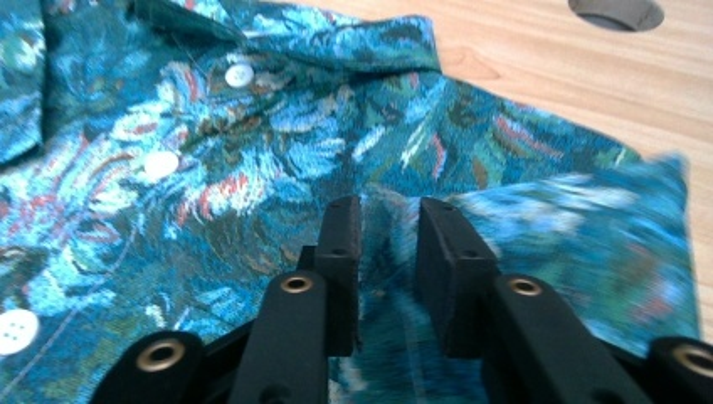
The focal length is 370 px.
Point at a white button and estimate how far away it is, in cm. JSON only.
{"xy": [19, 320], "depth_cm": 11.1}
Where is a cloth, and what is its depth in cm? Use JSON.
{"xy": [174, 172], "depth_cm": 14.2}
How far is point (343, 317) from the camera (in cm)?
7.4
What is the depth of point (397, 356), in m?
0.085
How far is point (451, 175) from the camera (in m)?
0.135
